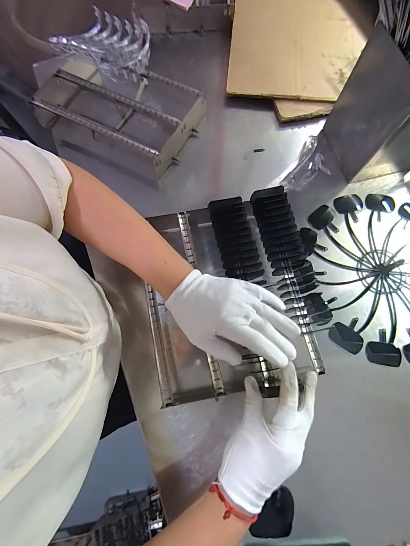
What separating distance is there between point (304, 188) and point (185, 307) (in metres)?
0.403

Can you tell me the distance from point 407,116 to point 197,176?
1.232 ft

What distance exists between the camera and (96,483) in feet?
3.566

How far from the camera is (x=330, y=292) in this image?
462 mm

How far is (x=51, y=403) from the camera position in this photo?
230 mm

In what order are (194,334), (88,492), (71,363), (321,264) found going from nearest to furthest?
(71,363) → (194,334) → (321,264) → (88,492)

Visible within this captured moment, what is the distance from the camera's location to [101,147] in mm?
578

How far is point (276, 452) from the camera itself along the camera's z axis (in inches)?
10.50

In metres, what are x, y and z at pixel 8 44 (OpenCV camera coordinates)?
(-0.867, -1.010, 1.107)

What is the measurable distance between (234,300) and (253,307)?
0.026 metres

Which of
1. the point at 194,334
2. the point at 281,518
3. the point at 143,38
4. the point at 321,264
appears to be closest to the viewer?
the point at 194,334

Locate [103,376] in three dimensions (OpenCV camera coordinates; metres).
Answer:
(-0.121, 0.124, 0.300)

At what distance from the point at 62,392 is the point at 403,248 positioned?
1.981ft

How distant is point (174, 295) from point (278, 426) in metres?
0.188

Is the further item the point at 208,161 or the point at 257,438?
the point at 208,161

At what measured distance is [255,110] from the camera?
0.601 metres

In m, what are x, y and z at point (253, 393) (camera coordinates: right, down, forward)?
(0.060, 0.149, 0.309)

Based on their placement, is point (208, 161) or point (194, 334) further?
point (208, 161)

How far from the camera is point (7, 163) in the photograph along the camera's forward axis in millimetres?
259

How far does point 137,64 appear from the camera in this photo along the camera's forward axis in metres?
0.533

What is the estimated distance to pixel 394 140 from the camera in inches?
16.81

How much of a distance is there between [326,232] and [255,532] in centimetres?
49.6

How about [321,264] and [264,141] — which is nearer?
[321,264]
